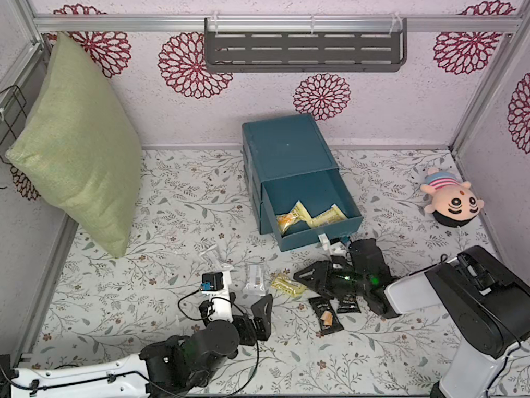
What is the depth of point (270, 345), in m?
0.855
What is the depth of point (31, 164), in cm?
73.0
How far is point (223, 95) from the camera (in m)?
1.144
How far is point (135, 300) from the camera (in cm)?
92.4
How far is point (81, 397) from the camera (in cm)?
50.1
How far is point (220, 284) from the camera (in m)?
0.698
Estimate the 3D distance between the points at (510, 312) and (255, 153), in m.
0.585
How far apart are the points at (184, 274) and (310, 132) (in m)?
0.473
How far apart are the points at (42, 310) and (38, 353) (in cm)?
11.0
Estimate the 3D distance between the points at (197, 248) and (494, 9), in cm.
95.3
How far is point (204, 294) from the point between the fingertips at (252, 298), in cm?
13.8
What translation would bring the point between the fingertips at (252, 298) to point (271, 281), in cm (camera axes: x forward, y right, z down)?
14.6, 4.6, 0.2
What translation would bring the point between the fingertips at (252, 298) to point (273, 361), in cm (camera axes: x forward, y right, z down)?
4.1, 4.5, 14.7
